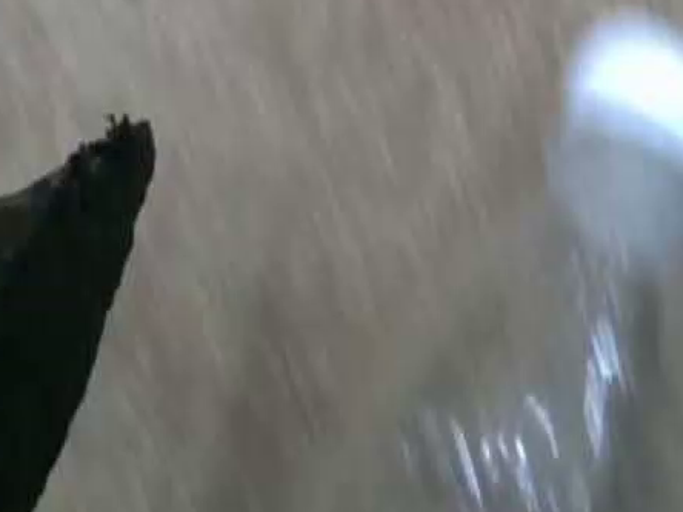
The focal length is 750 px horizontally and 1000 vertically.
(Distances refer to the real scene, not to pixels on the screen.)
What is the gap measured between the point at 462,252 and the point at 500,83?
0.109 ft

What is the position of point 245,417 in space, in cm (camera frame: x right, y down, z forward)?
(-1.9, 2.4, 15.6)

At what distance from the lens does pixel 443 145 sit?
166 millimetres

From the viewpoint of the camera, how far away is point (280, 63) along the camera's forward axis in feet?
0.58

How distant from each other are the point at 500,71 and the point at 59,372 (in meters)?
0.11

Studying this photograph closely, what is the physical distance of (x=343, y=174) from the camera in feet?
0.55

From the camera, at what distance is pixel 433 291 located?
156 mm

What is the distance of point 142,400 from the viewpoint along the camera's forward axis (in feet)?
0.53

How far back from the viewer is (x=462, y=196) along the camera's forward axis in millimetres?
162

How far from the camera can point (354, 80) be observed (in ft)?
0.57

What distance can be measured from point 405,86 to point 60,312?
9.6 centimetres

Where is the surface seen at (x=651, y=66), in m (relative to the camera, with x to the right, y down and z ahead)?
(0.063, -0.029, 0.145)

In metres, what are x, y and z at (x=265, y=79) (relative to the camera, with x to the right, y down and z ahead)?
(-0.018, -0.032, 0.178)

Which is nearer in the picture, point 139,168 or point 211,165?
point 139,168

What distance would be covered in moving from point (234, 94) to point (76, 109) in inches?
1.52

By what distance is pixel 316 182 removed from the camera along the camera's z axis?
0.552 ft

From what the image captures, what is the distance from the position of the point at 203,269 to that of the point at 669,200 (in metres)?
0.10

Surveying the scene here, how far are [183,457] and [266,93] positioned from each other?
64 millimetres

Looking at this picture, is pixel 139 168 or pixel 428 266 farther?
pixel 428 266

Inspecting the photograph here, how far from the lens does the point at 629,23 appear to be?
16.5 centimetres
